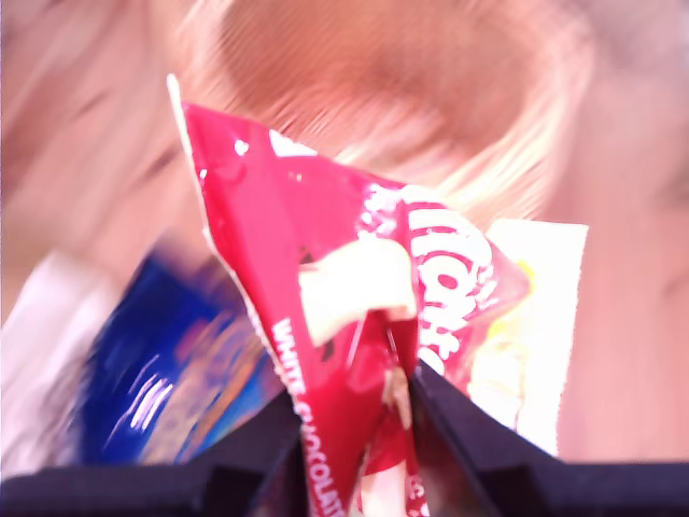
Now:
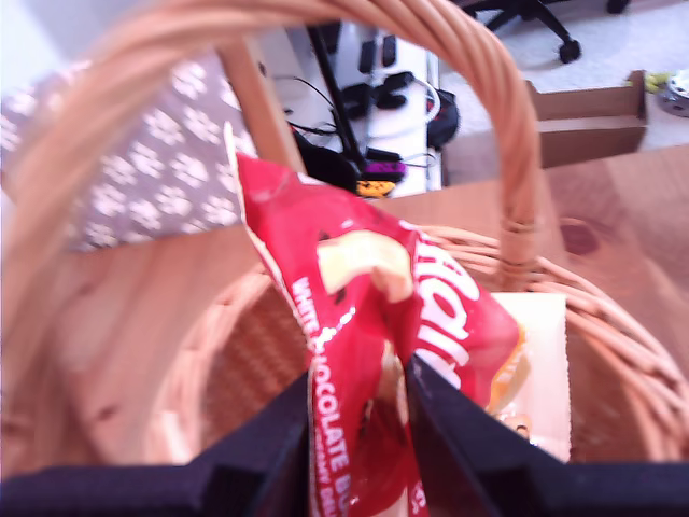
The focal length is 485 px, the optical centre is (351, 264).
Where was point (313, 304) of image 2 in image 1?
moved
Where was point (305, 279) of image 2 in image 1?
moved
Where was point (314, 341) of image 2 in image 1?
moved
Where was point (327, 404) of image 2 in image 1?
moved
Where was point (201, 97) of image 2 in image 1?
out of view
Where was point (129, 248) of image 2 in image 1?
out of view
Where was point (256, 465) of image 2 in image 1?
on the gripper
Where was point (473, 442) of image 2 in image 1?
on the gripper
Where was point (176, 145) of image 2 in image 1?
out of view
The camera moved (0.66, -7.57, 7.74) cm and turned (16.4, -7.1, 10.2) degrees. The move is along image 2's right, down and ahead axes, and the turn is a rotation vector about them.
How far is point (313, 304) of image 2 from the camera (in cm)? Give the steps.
In image 1: it moved, so can't triangulate
Depth by eye ≈ 10.4 cm
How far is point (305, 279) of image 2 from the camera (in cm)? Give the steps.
In image 1: it moved, so can't triangulate
Depth by eye ≈ 10.7 cm
